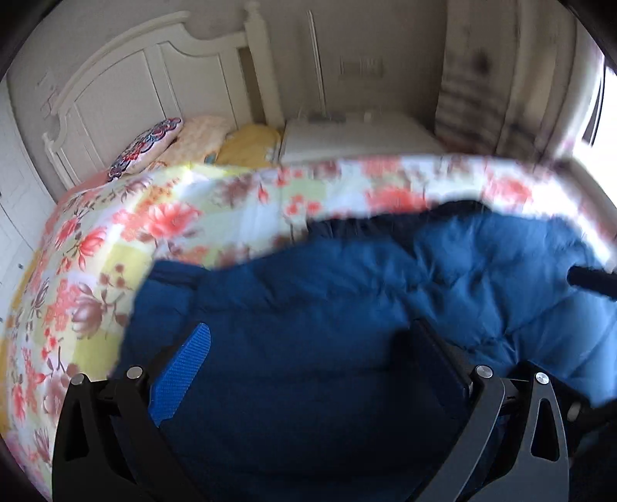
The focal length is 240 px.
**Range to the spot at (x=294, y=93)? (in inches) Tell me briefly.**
Relative to the camera, the spot at (x=294, y=93) sits at a depth of 31.8 in.

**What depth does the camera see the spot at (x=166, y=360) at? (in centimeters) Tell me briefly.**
The spot at (x=166, y=360) sits 7.1 cm from the camera.

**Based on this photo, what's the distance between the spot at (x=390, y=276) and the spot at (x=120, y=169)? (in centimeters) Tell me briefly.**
From the spot at (x=390, y=276) to the spot at (x=120, y=169) it is 89.8 cm.

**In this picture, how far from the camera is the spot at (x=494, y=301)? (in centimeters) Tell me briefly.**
In camera coordinates, the spot at (x=494, y=301) has a depth of 11.4 cm.

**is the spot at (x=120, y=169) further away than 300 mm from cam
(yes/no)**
Yes.

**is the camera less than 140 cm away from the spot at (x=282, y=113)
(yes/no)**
Yes.

